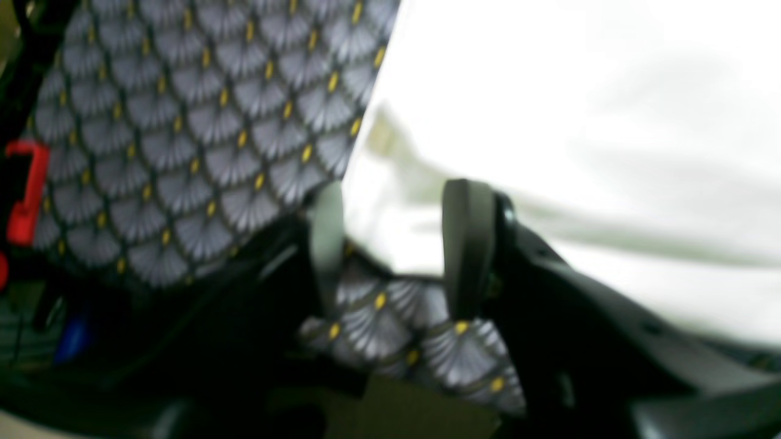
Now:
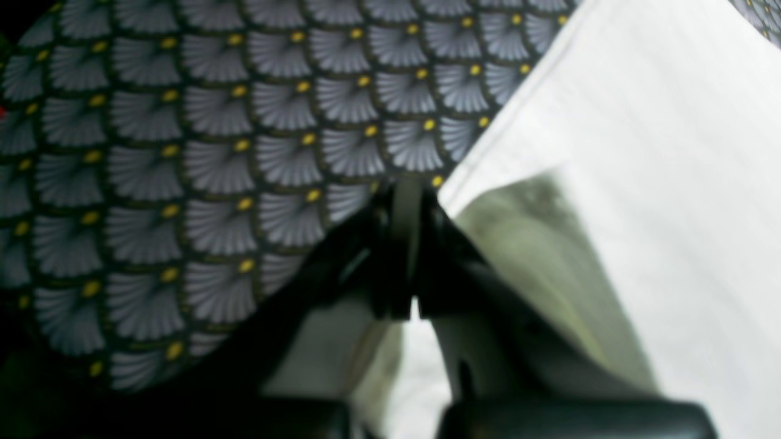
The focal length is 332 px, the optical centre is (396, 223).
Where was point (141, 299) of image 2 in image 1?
[199, 231]
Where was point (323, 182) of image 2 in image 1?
[290, 100]
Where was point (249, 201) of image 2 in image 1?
[243, 137]
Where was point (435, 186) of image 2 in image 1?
[377, 66]
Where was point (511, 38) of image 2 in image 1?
out of view
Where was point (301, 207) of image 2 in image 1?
[281, 125]
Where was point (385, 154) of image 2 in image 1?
[328, 58]
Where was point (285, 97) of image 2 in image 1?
[238, 52]
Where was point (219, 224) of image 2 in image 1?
[229, 162]
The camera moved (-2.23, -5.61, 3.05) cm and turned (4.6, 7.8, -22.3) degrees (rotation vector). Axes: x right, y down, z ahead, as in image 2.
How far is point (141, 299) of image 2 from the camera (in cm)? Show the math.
Match in image 1: (199, 231)
Lens distortion: small
Corrected for the turn = (199, 231) rotated by (-4.6, -7.8, 22.3) degrees = (142, 167)
Shift in y = 167 - 299 = -132 px
Pixels from centre = 167 - 223 = -56 px
Depth = (focal length * move down - pixels from centre * move ahead) / shift = (332 * (-5.61) - (-56) * 3.05) / (-132) = (-1862.52 - (-170.8)) / (-132) = -1691.72 / (-132) = 12.8 cm
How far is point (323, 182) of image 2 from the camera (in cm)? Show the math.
Match in image 1: (290, 100)
Lens distortion: small
Corrected for the turn = (290, 100) rotated by (-4.6, -7.8, 22.3) degrees = (295, 85)
Shift in y = 85 - 182 = -97 px
Pixels from centre = 85 - 223 = -138 px
Depth = (focal length * move down - pixels from centre * move ahead) / shift = (332 * (-5.61) - (-138) * 3.05) / (-97) = (-1862.52 - (-420.9)) / (-97) = -1441.62 / (-97) = 14.9 cm
